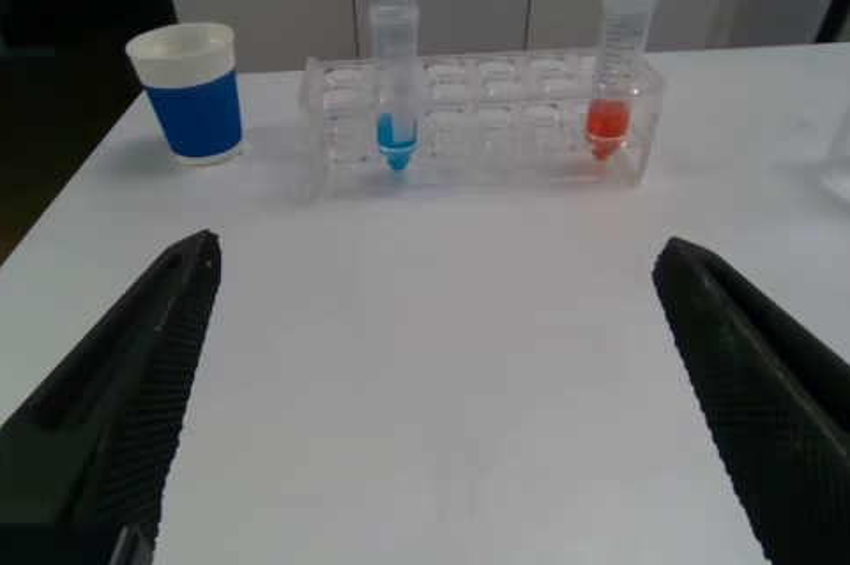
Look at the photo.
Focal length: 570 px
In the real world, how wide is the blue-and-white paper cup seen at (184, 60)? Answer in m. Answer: 0.064
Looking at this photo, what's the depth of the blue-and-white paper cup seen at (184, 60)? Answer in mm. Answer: 397
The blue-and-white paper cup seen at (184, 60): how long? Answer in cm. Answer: 10.6
